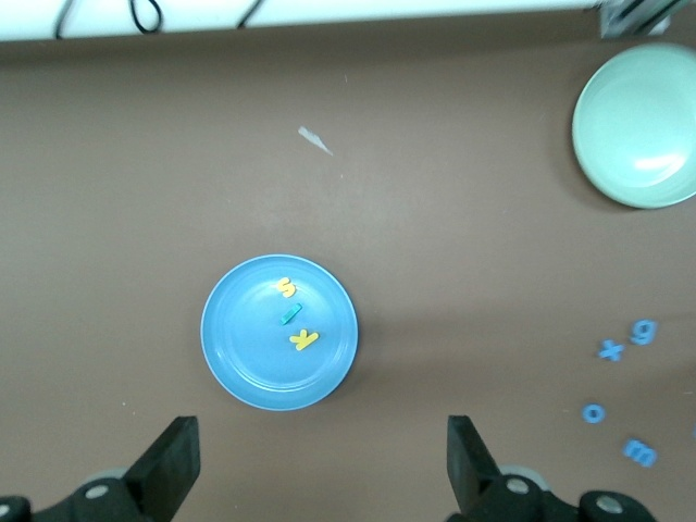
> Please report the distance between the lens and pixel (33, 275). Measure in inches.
21.7 in
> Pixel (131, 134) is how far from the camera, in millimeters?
547 mm
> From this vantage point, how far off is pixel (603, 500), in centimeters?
9.7 cm
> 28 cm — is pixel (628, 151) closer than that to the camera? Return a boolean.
False
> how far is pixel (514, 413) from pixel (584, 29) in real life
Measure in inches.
20.0 in
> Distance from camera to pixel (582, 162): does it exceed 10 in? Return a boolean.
True
